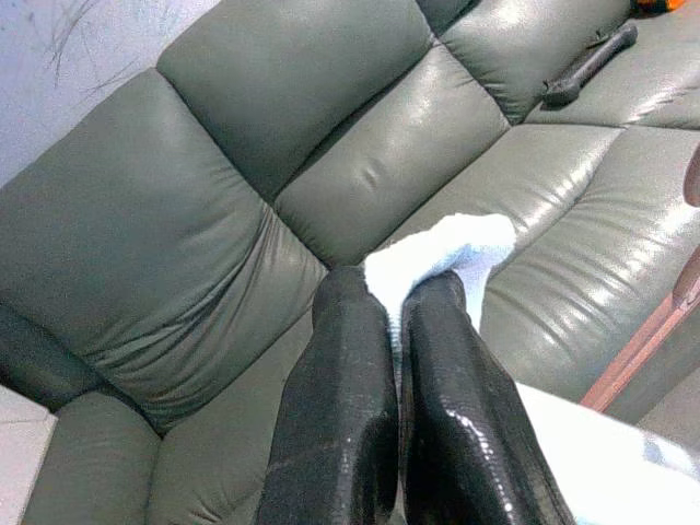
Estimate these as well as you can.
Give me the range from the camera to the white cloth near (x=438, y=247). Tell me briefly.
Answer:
0.093 m from the camera.
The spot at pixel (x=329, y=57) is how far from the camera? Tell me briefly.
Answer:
0.934 m.
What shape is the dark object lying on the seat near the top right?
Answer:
Long and narrow, with a wider end
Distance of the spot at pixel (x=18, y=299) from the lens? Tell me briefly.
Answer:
Roughly 0.877 m from the viewpoint.
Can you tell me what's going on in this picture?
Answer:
Two dark gripper fingers are holding a white piece of fabric in front of a grey-green leather-look couch, with a dark elongated object lying on the seat farther back.
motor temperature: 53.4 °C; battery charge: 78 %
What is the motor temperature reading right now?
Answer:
53.4 °C
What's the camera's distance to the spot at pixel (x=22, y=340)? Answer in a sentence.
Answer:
The camera is 0.907 m from the spot at pixel (x=22, y=340).
